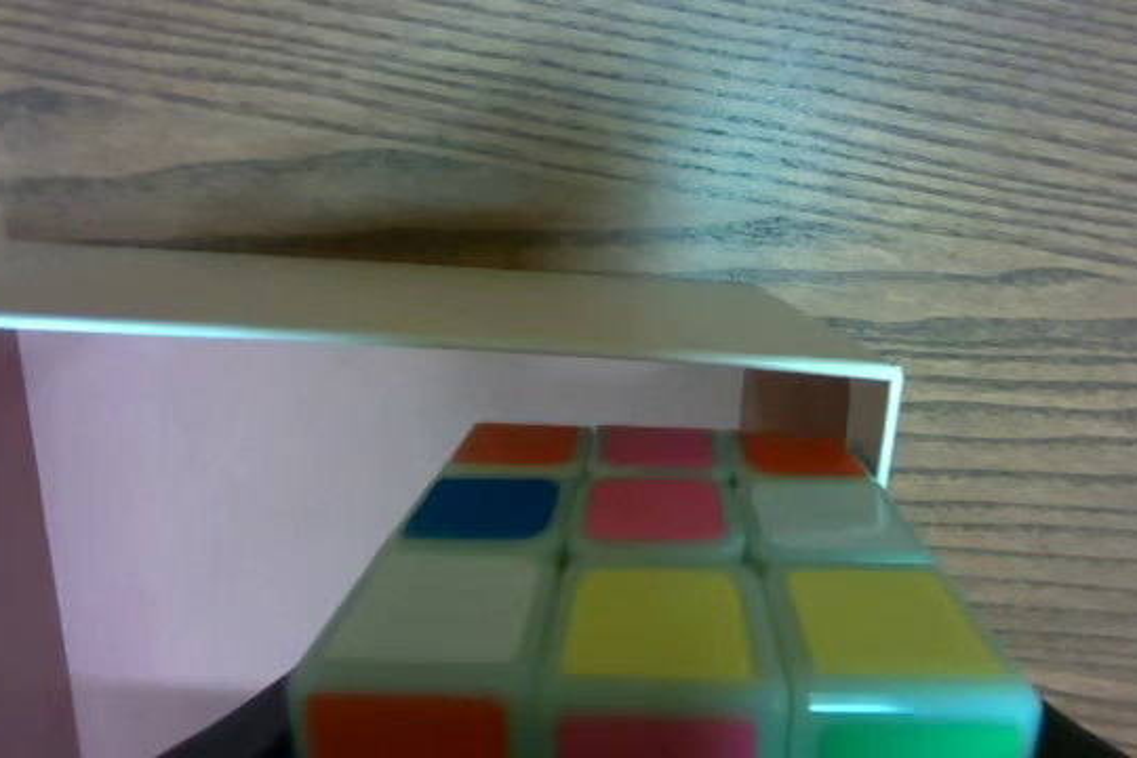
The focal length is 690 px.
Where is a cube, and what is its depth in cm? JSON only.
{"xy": [908, 691], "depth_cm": 5.5}
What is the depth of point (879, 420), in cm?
9.8
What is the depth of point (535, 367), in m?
0.177
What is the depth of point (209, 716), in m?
0.202
